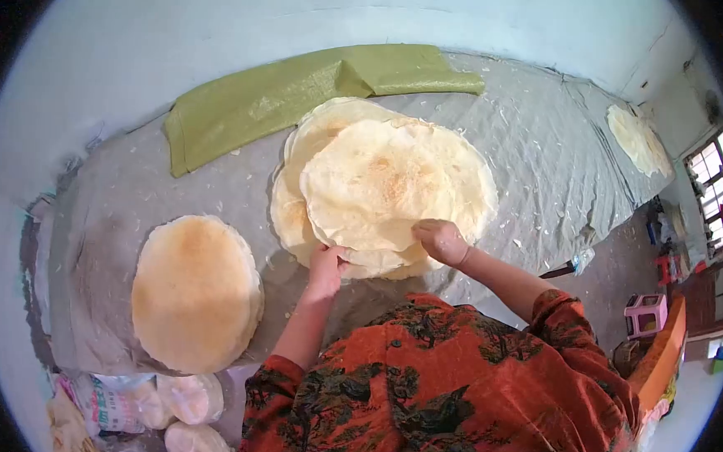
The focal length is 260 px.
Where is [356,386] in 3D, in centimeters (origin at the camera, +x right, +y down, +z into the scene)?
(-0.6, 17.8, 24.3)

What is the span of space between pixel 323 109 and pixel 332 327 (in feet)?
1.935

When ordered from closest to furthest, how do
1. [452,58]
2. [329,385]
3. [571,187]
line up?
1. [329,385]
2. [571,187]
3. [452,58]

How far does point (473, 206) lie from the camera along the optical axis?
24.13 inches

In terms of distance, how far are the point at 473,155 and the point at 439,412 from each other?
68.4cm

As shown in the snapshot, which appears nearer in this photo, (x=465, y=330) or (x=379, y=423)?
(x=379, y=423)

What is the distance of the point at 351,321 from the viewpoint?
53.8cm

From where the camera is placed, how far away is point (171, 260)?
0.458 meters

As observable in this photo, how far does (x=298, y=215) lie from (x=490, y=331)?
0.473 meters

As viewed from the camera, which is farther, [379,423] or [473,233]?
[473,233]

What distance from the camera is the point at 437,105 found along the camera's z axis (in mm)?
762

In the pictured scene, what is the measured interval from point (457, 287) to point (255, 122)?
27.67 inches

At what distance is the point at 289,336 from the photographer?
37.9 cm

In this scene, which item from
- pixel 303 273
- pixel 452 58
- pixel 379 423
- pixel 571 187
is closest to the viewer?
pixel 379 423

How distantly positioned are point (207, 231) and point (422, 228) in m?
0.470

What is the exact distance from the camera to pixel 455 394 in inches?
6.97

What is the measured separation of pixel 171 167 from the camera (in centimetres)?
60.3

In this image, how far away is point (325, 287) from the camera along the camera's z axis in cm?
44.5

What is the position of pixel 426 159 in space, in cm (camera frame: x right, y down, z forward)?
(17.0, -17.5, 64.1)

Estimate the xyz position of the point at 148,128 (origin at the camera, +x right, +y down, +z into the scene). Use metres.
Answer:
(-0.784, -0.379, 0.648)

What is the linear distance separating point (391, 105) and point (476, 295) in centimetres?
61.7

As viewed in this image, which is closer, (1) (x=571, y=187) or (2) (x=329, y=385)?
(2) (x=329, y=385)

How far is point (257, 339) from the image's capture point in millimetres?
495
